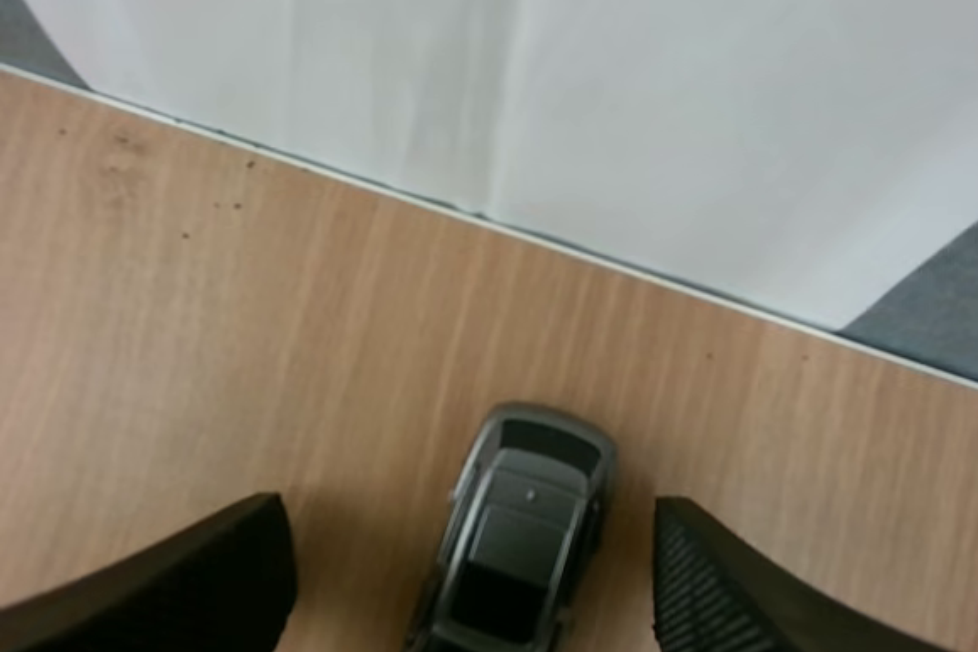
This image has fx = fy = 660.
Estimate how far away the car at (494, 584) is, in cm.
10.9
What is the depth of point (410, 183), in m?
0.13
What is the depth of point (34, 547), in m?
0.12
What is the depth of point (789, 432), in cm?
13.1
